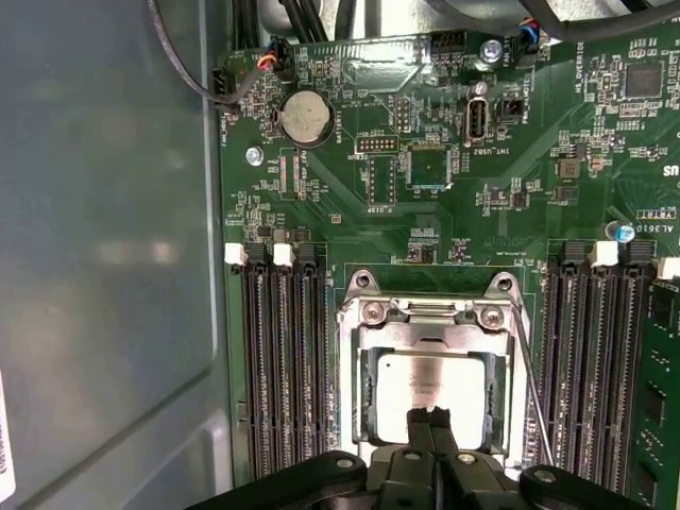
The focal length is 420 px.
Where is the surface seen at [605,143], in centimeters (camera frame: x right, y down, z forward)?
(9.6, -4.3, 15.0)

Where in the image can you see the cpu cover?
(425, 340)

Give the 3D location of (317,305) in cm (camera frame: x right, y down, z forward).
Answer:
(-0.9, 1.8, 17.7)

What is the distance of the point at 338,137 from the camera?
0.168 metres

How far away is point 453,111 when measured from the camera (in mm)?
158

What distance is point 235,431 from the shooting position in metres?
0.195

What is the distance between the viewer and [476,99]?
14.4 centimetres

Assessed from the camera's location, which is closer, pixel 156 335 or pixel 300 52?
pixel 156 335

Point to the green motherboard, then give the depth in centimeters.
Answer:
(425, 138), 16.2 centimeters

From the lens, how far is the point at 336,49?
0.164 metres

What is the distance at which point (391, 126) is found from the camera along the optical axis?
16.4cm

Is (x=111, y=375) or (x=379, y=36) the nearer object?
(x=111, y=375)

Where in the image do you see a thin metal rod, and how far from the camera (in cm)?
(534, 393), 16.2 cm

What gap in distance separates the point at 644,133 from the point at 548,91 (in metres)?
0.036

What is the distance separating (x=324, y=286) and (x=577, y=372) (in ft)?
0.339

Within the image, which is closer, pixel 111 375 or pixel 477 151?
pixel 111 375

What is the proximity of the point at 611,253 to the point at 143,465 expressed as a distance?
0.170 m

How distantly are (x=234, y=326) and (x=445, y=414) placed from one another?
96 millimetres

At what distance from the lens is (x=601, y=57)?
14.6 cm

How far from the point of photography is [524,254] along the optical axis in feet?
0.525
